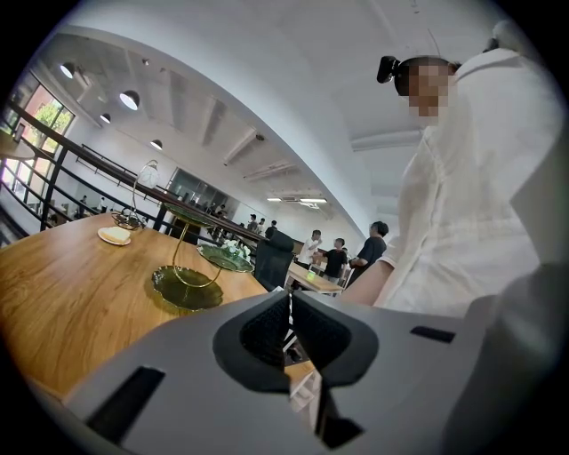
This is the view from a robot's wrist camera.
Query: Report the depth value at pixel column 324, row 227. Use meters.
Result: Somewhere near 5.358 m.
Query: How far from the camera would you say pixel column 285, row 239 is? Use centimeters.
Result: Maybe 140.2 cm.
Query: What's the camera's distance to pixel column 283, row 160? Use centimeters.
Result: The camera is 403.9 cm from pixel column 283, row 160.
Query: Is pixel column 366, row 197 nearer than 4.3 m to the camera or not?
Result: Yes
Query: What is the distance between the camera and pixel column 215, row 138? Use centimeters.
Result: 397.5 cm or so.
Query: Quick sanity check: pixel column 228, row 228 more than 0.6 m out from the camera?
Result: Yes
